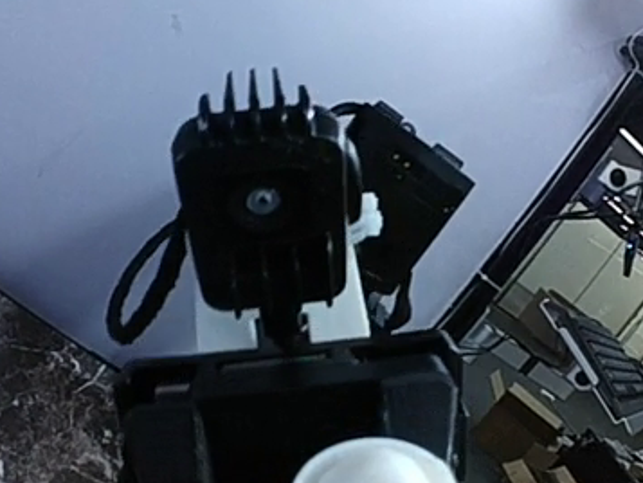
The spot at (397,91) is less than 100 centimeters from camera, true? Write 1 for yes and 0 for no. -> 1
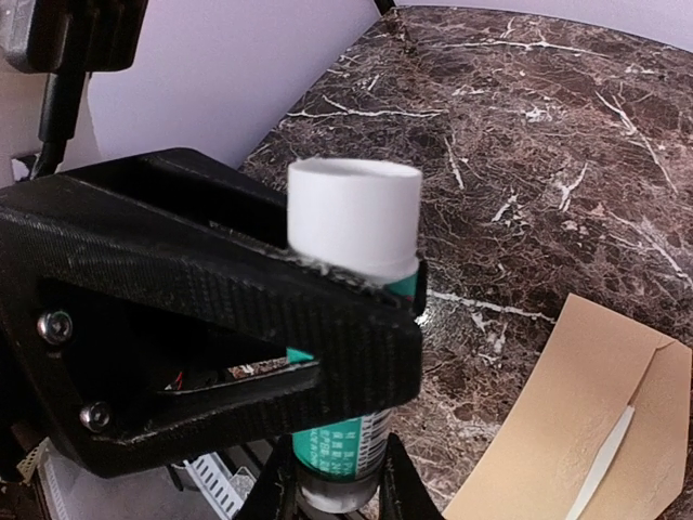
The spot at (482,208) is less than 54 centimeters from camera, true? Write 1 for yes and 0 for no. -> 1
